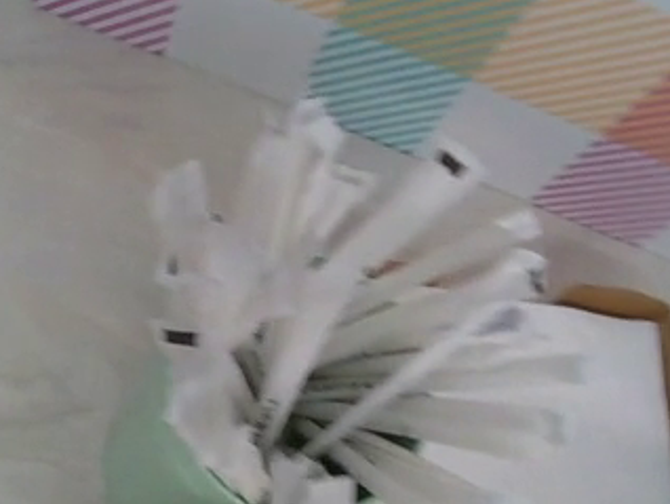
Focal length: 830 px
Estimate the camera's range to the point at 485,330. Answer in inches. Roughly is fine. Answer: about 11 inches
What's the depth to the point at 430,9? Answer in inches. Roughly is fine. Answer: about 19 inches
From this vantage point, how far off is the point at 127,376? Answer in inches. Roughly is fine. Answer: about 17 inches
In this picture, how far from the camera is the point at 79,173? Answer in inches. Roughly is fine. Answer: about 19 inches
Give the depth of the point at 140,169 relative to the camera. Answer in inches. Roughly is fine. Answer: about 19 inches
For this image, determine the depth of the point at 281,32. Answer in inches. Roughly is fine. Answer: about 20 inches
